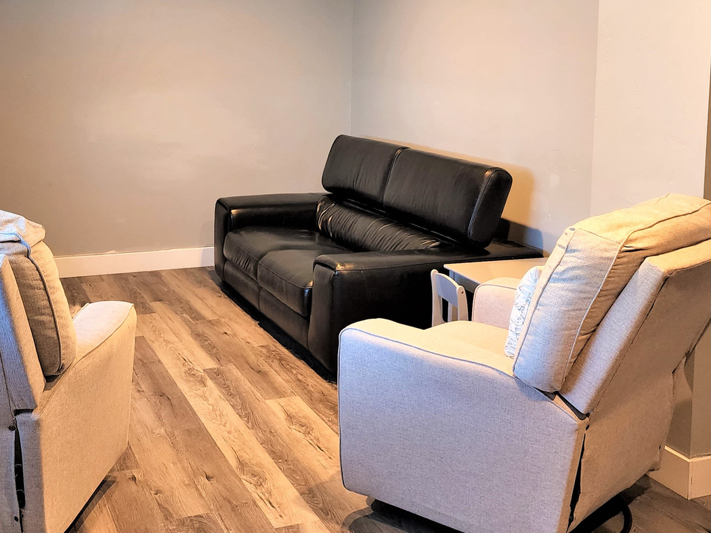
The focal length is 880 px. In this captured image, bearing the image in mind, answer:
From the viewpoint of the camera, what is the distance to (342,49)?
5.94 meters

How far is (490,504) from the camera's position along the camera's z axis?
240cm

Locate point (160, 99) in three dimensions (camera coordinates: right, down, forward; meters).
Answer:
(-1.26, -1.08, 5.55)

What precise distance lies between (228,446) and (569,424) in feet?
4.65

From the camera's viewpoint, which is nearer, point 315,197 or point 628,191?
point 628,191

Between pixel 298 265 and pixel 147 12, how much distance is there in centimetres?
223

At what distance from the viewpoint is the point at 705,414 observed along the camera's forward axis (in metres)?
2.91

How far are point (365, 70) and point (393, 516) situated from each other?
3693 mm

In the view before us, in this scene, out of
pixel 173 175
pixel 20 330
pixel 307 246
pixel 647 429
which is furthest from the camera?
pixel 173 175

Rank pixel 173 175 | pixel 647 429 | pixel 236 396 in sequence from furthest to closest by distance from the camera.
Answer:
pixel 173 175 > pixel 236 396 > pixel 647 429

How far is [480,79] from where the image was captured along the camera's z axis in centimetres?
457

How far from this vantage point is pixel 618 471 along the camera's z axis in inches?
98.1

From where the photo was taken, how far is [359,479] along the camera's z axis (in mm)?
2636

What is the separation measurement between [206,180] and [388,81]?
1366 mm

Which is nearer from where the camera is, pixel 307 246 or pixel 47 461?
pixel 47 461

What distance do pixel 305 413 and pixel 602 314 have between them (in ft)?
5.48

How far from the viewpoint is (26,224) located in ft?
6.97

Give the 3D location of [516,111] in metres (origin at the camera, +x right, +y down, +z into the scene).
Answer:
(0.78, -0.76, 4.31)

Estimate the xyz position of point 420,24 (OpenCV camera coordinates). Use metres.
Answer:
(0.38, -1.42, 5.07)

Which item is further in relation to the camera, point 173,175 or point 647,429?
point 173,175

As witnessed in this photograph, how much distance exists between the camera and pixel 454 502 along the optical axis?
247cm

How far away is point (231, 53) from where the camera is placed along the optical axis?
18.6 ft

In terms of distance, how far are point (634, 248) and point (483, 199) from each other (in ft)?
6.39
